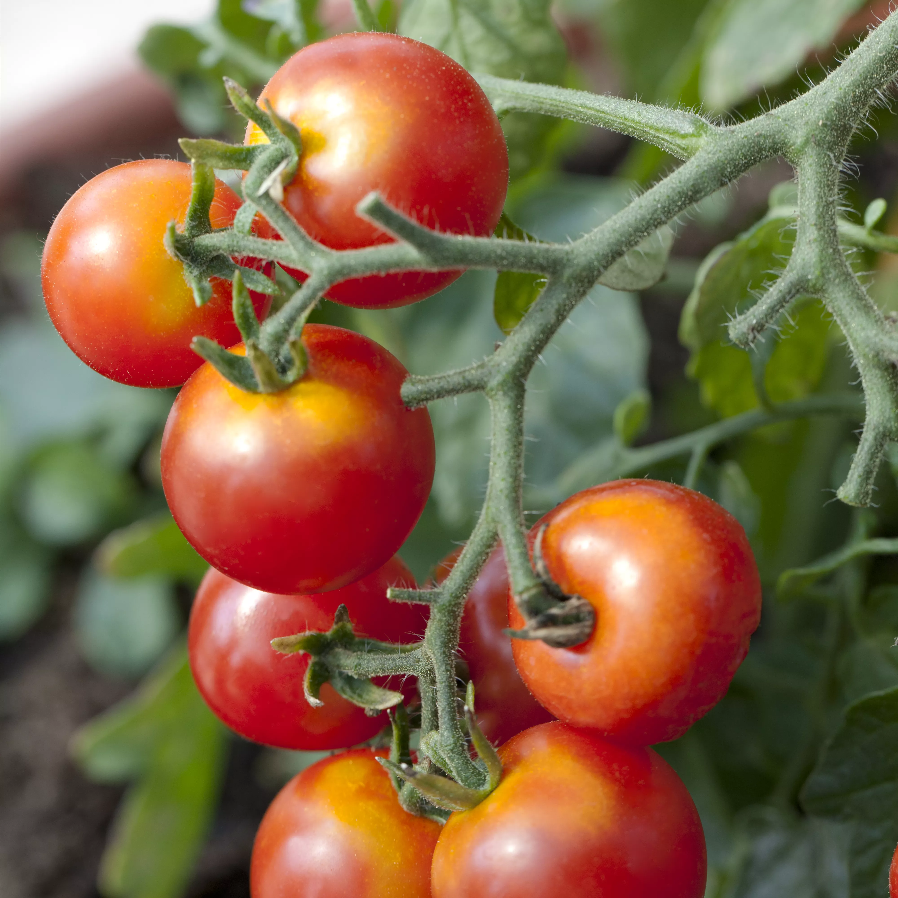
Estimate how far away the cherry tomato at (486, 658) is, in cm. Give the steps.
Edge pixels: (458, 547), (514, 735)
True size ≈ 2.1 cm
Apparent size = √((514 - 458)² + (735 - 547)²) = 196 px
Focal length ≈ 2810 px
Depth = focal length · true size / apparent size = 2810 · 2.1 / 196 = 30.1 cm
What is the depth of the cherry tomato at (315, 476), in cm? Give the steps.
Edge pixels: (161, 459), (435, 459)
True size ≈ 2.8 cm
Apparent size = 435 - 161 = 274 px
Depth = focal length · true size / apparent size = 2810 · 2.8 / 274 = 28.7 cm
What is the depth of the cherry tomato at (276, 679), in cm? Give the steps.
Edge pixels: (188, 635), (423, 635)
True size ≈ 2.6 cm
Apparent size = 423 - 188 = 235 px
Depth = focal length · true size / apparent size = 2810 · 2.6 / 235 = 31.1 cm
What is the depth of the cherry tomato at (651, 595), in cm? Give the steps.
Edge pixels: (636, 478), (636, 743)
True size ≈ 2.7 cm
Apparent size = 743 - 478 = 265 px
Depth = focal length · true size / apparent size = 2810 · 2.7 / 265 = 28.6 cm
